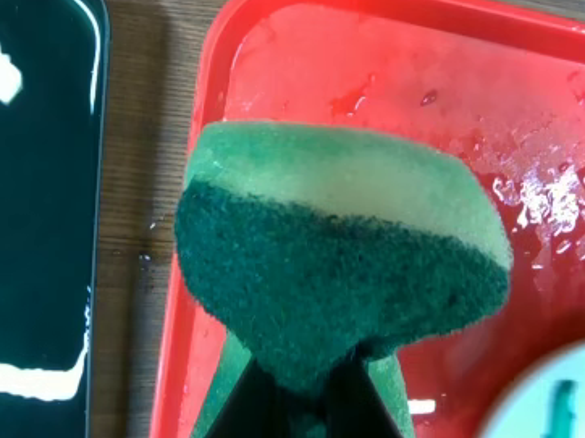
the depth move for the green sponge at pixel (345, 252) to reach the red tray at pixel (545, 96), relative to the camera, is farther
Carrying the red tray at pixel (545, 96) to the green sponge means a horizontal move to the left in the frame.
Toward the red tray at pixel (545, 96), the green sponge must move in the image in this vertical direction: up.
